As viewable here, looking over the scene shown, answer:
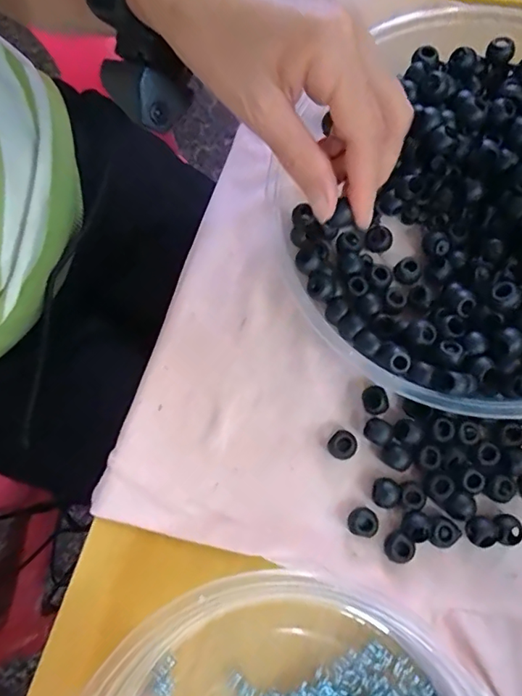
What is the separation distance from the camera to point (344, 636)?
0.26 meters

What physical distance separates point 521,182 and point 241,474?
8.62 inches

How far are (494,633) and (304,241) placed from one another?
0.745 ft

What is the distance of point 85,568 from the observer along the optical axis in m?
0.27

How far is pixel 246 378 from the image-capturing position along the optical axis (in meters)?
0.29

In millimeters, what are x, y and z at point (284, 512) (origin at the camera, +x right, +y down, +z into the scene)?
(13, 88, 272)

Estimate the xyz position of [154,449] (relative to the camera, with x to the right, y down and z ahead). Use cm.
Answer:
(-5.9, 5.7, 28.3)

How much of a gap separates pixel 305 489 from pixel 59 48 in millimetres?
473

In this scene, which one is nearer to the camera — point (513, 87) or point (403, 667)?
point (403, 667)

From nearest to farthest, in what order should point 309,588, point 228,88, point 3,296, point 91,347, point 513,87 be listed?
1. point 228,88
2. point 309,588
3. point 513,87
4. point 3,296
5. point 91,347

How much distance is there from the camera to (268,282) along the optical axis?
0.982ft

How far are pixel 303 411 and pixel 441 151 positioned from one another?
16.9 centimetres

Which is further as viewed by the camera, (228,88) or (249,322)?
(249,322)

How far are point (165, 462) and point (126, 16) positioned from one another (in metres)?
0.24

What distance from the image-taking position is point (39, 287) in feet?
1.38

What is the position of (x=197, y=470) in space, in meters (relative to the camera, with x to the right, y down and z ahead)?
(-0.035, 0.068, 0.281)

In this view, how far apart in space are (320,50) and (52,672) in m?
0.31

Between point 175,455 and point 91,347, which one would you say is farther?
point 91,347

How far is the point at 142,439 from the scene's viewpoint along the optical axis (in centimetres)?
28.5

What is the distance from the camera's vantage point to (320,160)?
24.0 cm

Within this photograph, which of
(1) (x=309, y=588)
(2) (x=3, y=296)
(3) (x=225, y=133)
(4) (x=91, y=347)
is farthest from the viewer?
(3) (x=225, y=133)

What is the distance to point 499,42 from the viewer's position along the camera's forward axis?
0.986 feet

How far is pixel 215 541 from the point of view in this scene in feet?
0.89
